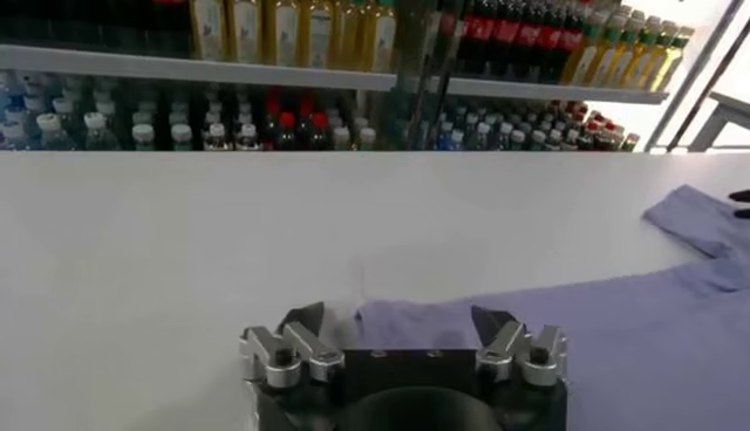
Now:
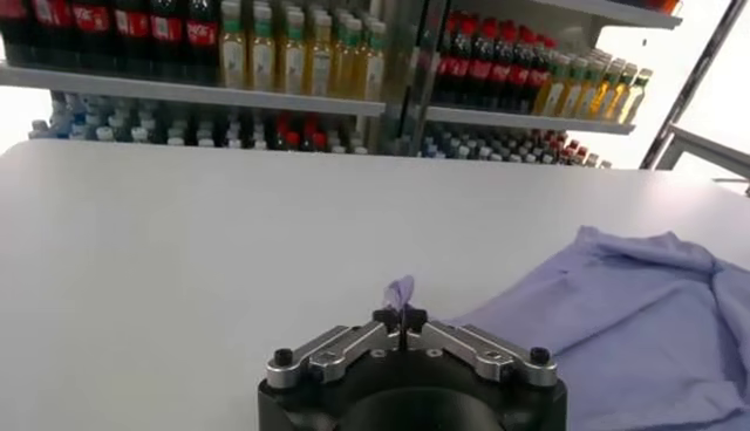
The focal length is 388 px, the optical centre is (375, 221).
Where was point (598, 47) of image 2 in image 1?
[625, 3]
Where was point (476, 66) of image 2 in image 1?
[502, 27]
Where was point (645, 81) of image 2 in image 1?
[684, 42]
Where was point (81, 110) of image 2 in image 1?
[19, 91]
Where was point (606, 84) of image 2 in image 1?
[642, 47]
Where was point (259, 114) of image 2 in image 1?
[244, 90]
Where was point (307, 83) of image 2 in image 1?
[303, 51]
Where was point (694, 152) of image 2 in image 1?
[739, 123]
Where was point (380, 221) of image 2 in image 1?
[462, 270]
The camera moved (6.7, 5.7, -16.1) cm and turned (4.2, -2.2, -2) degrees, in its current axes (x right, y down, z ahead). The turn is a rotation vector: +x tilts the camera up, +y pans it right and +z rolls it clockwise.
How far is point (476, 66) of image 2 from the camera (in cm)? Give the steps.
Match in image 1: (502, 27)
Lens distortion: small
With the camera's turn undone = (502, 27) rotated by (-4.2, 2.2, 2) degrees = (520, 64)
Disparity in x = 520 - 476 = 44 px
Pixels from centre = 520 - 375 = 145 px
Depth = (focal length * move right - pixels from centre * move ahead) / disparity = (388 * 6.7 - 145 * (-16.1)) / 44 = (2599.6 - (-2334.5)) / 44 = 4934.1 / 44 = 112.1 cm
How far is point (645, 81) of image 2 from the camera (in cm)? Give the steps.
Match in image 1: (684, 42)
Lens distortion: small
With the camera's turn undone = (684, 42) rotated by (-4.2, 2.2, 2) degrees = (705, 81)
Disparity in x = 705 - 645 = 60 px
Pixels from centre = 705 - 375 = 330 px
Depth = (focal length * move right - pixels from centre * move ahead) / disparity = (388 * 6.7 - 330 * (-16.1)) / 60 = (2599.6 - (-5313)) / 60 = 7912.6 / 60 = 131.9 cm
